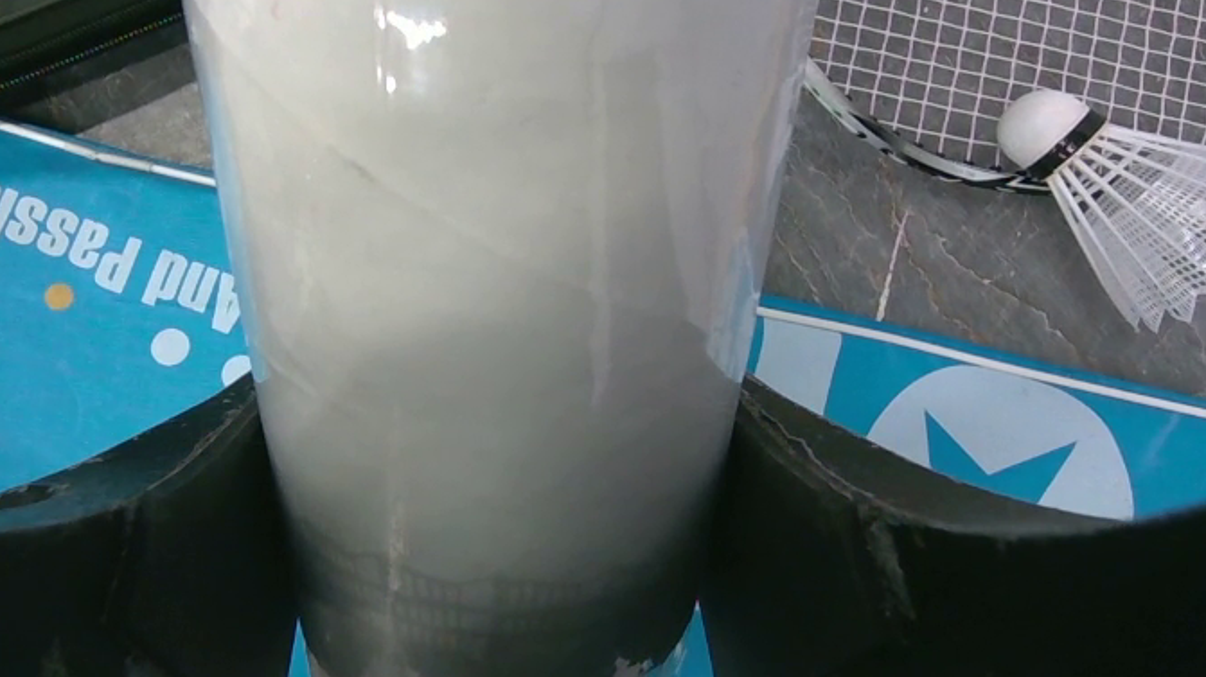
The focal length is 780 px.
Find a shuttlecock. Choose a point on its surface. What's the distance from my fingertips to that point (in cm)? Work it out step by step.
Where the fingertips would meet: pixel (499, 350), depth ≈ 15.0 cm
Shuttlecock: pixel (1165, 202), depth ≈ 23.5 cm
Forward = object depth - fingertip depth = 23.5 - 15.0 = 8.5 cm
Right of the fingertips ≈ 20.2 cm
Down from the fingertips ≈ -3.5 cm
Distance = √(forward² + right² + down²) = √(8.5² + 20.2² + (-3.5)²) = 22.2 cm
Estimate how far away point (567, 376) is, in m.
0.074
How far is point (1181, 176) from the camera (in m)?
0.234
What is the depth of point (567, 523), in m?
0.082
